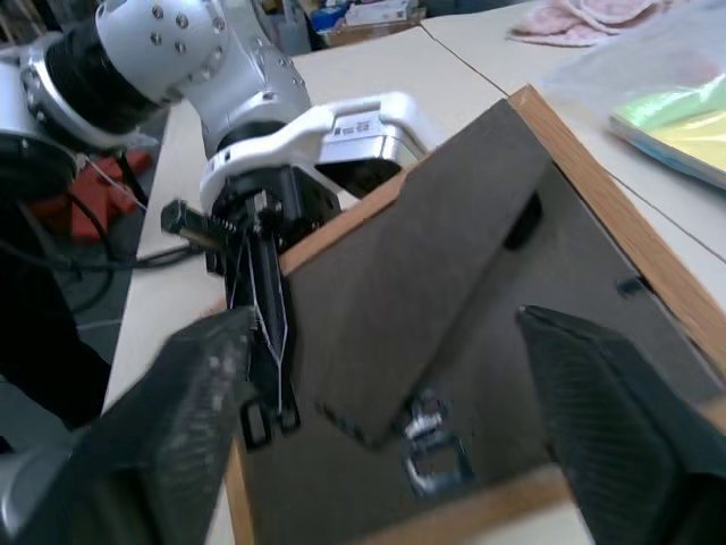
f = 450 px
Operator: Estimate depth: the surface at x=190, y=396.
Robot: 0.066 meters.
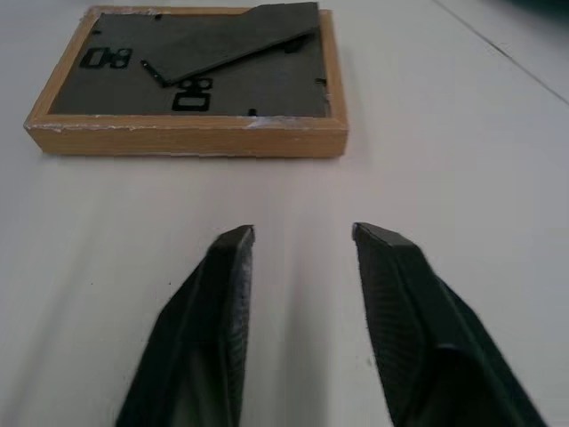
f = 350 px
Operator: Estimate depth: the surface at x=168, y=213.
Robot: 0.164 meters.
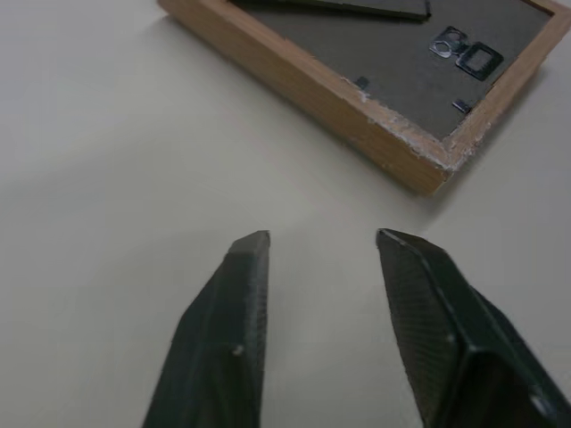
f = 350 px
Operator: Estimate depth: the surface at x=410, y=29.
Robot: 0.171 meters.
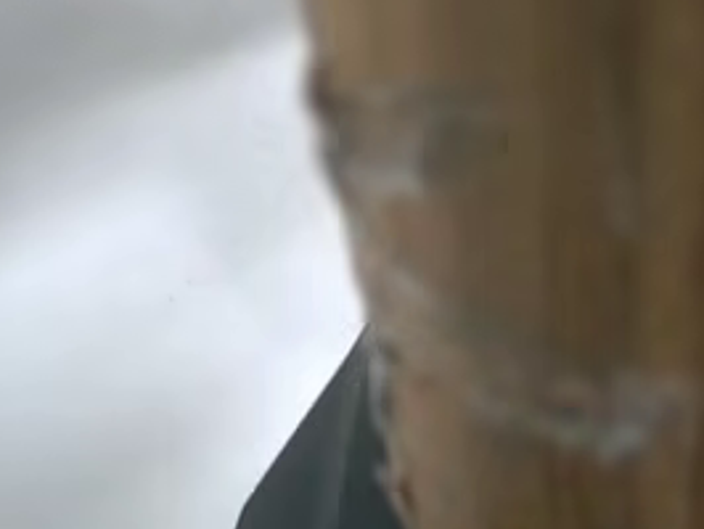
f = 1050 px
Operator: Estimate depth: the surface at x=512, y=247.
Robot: 0.049 meters.
